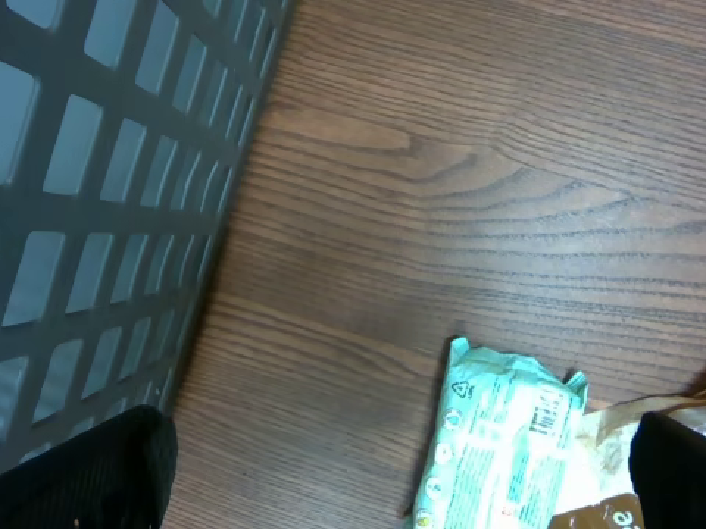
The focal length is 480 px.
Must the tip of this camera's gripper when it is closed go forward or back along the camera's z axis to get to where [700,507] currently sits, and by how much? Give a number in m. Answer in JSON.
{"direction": "back", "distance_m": 0.024}

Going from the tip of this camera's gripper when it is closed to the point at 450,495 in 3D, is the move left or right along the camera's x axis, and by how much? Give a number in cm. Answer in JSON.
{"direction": "right", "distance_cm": 4.5}

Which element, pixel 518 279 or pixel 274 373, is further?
pixel 274 373

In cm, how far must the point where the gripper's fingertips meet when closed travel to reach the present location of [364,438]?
20.5

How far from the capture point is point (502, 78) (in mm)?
270

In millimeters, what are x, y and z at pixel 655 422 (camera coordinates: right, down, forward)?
(56, 29, 83)

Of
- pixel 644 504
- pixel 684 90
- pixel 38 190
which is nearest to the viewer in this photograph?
pixel 644 504

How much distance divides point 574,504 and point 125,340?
242 millimetres

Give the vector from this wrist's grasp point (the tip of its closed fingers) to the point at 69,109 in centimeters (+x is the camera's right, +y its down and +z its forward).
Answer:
(-8.0, -7.4, 3.5)

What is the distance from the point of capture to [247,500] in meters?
0.300

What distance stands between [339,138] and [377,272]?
0.271ft

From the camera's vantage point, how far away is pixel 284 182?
29.2cm

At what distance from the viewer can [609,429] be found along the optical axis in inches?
9.99

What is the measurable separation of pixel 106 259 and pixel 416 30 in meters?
0.211

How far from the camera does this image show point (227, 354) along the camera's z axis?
0.983 feet

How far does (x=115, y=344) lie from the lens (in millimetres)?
196

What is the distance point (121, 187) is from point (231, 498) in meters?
0.219

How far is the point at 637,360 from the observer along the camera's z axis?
0.261m

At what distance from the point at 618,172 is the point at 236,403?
265 mm

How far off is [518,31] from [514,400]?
8.24 inches

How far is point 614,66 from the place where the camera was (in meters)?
0.260

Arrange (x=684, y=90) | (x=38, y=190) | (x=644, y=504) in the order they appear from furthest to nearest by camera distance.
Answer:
(x=684, y=90), (x=38, y=190), (x=644, y=504)

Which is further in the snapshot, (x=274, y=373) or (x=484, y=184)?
(x=274, y=373)

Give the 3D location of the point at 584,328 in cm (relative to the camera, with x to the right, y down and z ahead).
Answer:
(13.4, 3.7, 26.5)

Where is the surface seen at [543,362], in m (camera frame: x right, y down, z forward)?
(0.111, 0.057, 0.269)

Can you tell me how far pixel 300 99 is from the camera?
0.948 ft

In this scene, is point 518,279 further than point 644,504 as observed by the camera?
Yes
